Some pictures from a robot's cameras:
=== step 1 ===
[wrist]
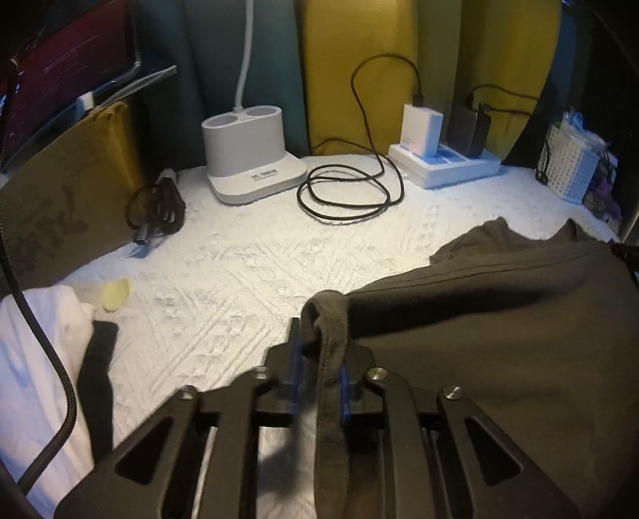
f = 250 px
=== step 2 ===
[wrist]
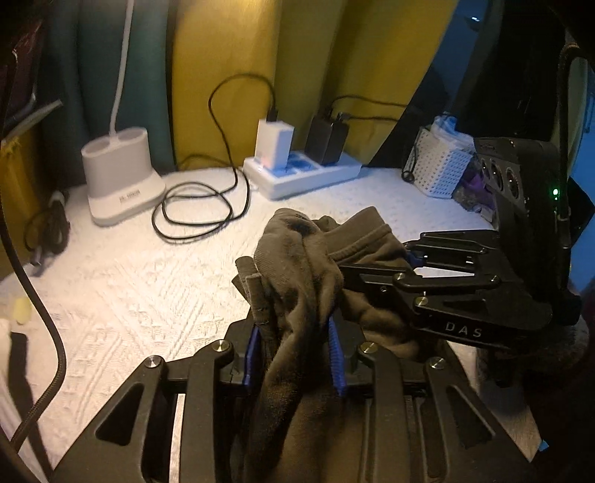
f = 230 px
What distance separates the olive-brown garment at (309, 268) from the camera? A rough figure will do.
96 millimeters
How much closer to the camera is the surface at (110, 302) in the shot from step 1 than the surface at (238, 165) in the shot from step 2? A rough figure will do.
174 millimeters
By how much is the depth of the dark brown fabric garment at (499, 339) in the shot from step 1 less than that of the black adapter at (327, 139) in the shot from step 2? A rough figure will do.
177 millimeters
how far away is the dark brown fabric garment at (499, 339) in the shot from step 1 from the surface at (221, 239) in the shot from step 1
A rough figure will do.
216 millimeters
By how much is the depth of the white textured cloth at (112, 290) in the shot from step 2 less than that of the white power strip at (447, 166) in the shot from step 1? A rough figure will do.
97 millimeters
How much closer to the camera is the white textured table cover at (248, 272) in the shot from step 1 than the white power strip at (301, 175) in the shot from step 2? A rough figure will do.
117 millimeters
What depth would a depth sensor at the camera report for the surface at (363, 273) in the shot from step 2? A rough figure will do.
138 millimeters
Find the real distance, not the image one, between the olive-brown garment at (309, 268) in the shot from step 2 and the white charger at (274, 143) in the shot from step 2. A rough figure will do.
210 millimeters
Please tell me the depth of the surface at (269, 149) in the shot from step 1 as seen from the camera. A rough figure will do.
251 millimeters
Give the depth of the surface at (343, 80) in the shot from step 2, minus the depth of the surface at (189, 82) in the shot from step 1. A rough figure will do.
90 millimeters
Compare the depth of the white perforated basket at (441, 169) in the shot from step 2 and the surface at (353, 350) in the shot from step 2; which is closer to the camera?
the surface at (353, 350) in the shot from step 2
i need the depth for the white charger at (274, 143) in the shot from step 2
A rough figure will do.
256 millimeters
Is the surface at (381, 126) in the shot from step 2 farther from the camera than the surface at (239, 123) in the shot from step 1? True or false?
true
